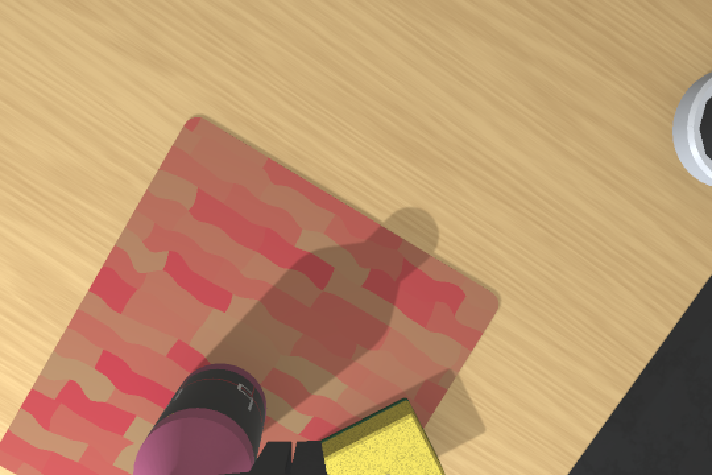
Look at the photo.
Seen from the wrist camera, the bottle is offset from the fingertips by 7 centimeters to the left.
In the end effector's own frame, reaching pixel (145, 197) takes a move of 13 centimeters to the left, 6 centimeters up and 33 centimeters forward.
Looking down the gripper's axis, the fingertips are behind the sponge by 30 centimeters.
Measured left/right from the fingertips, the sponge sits 4 centimeters to the right.
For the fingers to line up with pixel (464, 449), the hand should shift 10 centimeters to the right.
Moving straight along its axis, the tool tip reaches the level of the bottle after 22 centimeters.
